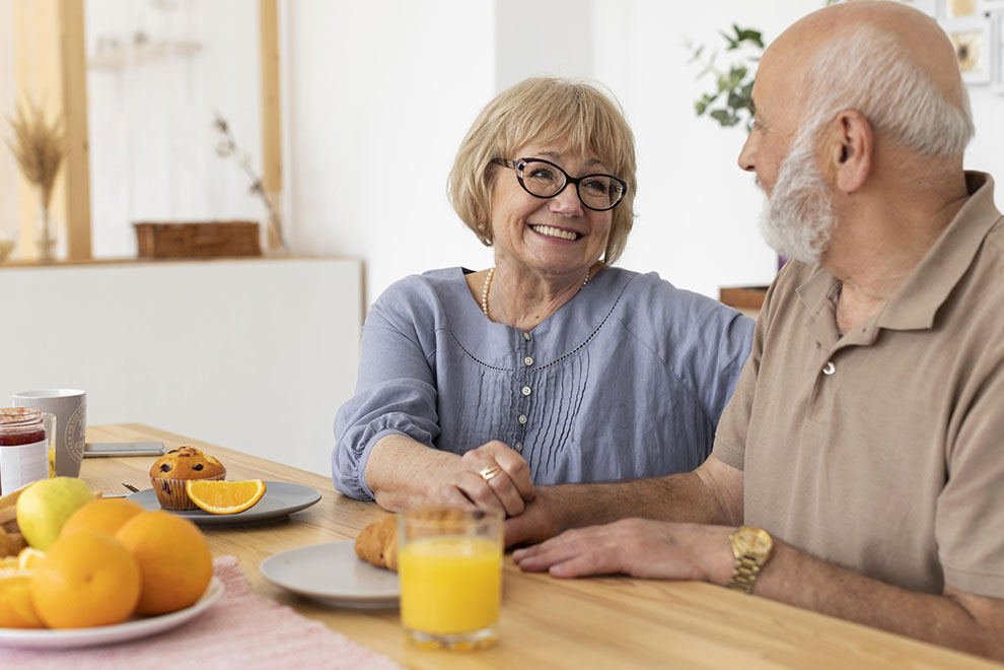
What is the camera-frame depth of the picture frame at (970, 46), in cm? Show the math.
Edge pixels: (964, 17), (989, 84)
Physical span across the line of sight ≈ 18.1 cm
Span in pixels = √((989 − 964)² + (84 − 17)²) = 72 px
Focal length ≈ 1120 px
Distance = focal length × physical span / span in pixels = 1120 × 18.1 / 72 = 281.6 cm
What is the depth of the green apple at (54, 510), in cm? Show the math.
Edge pixels: (84, 481), (27, 544)
Physical span across the line of sight ≈ 8.3 cm
Span in pixels = √((84 − 27)² + (544 − 481)²) = 85 px
Distance = focal length × physical span / span in pixels = 1120 × 8.3 / 85 = 109.4 cm
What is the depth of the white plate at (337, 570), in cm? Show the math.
Edge pixels: (259, 566), (398, 579)
Physical span across the line of sight ≈ 14.2 cm
Span in pixels = √((398 − 259)² + (579 − 566)²) = 140 px
Distance = focal length × physical span / span in pixels = 1120 × 14.2 / 140 = 113.6 cm
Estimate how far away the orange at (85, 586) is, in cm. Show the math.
Edge pixels: (29, 585), (141, 584)
Physical span across the line of sight ≈ 9.2 cm
Span in pixels = √((141 − 29)² + (585 − 584)²) = 112 px
Distance = focal length × physical span / span in pixels = 1120 × 9.2 / 112 = 92.0 cm
